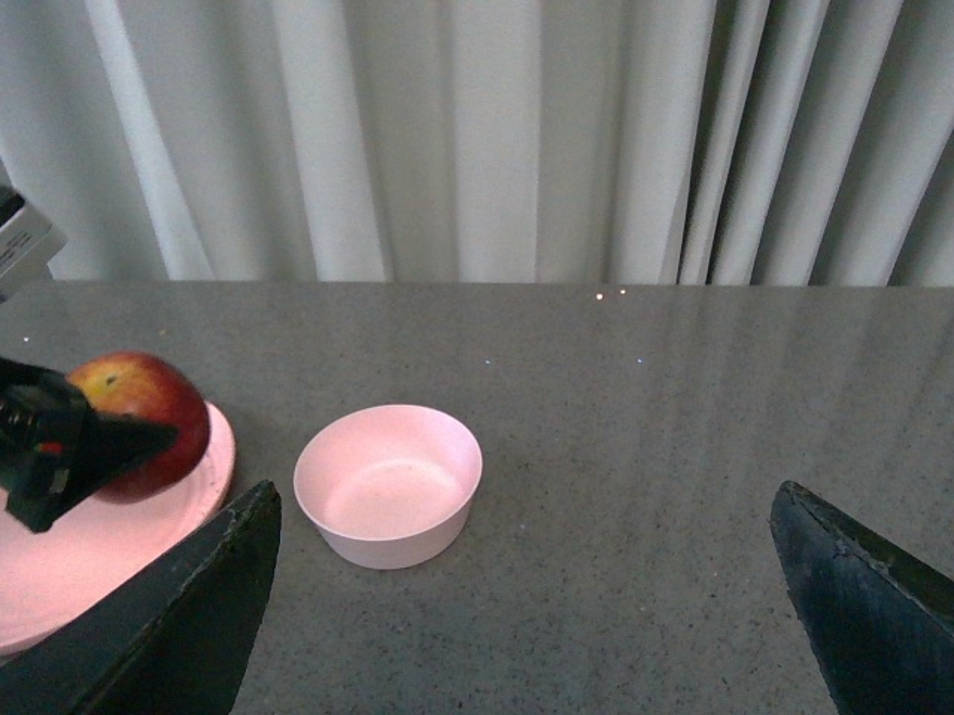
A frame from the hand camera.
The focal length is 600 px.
Which side of the fingers is the bowl at (389, 475) on, and how far over? Tell me briefly.

Around 2.9 inches left.

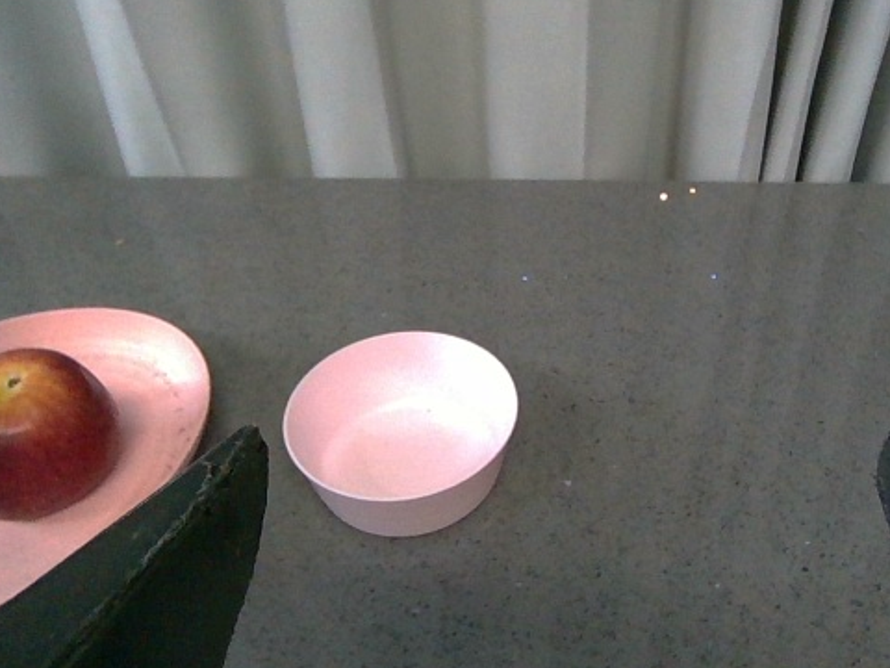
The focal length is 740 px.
Which side of the fingers is the bowl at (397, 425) on, and how far over? Tell me briefly.

Around 3.0 inches left.

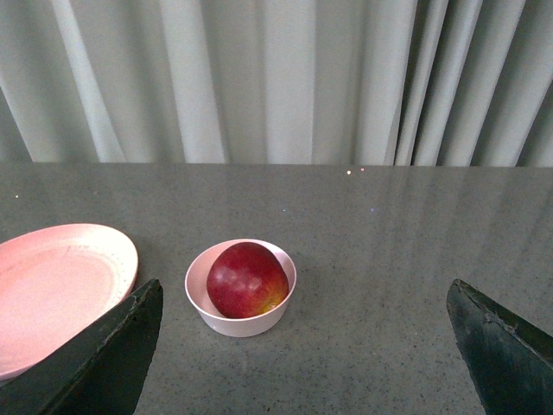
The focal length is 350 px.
Which side of the fingers is the bowl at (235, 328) on, and how far over? Tell me briefly.

Around 2.0 inches left.

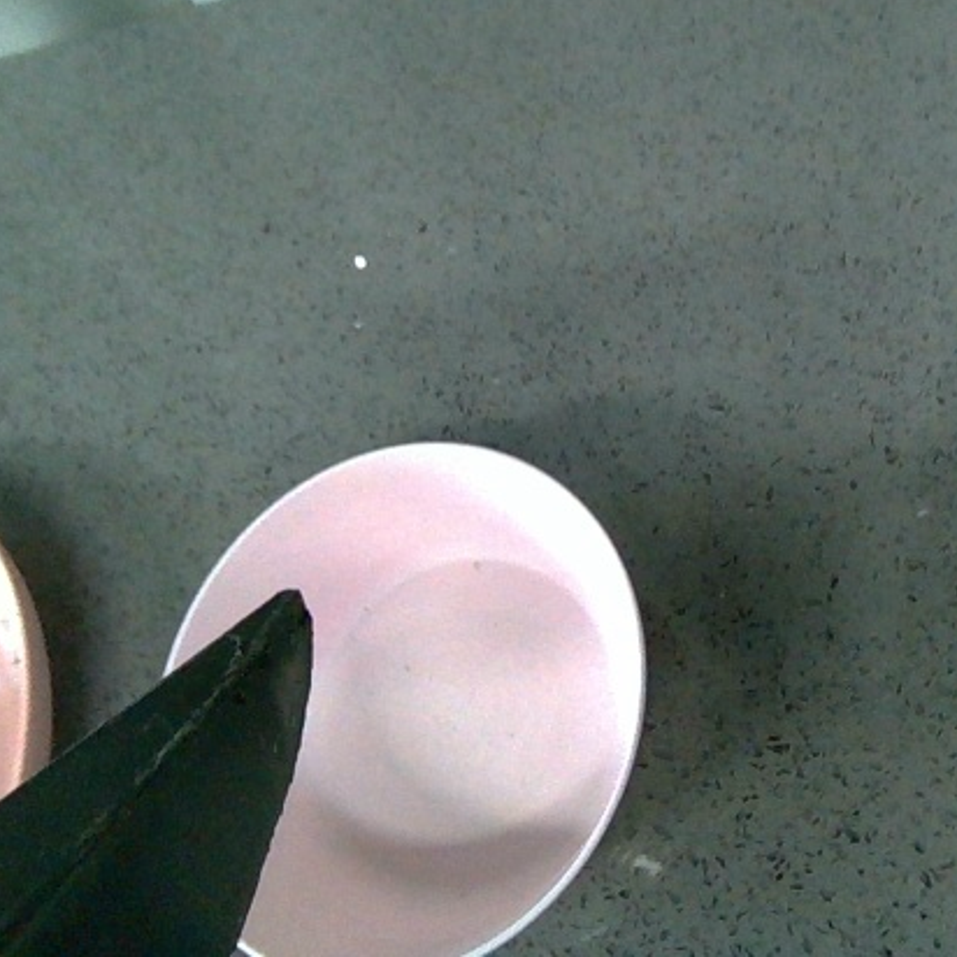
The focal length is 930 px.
Which side of the fingers is the bowl at (475, 702) on, and how far over? Tell me briefly.

Around 1.8 inches left.

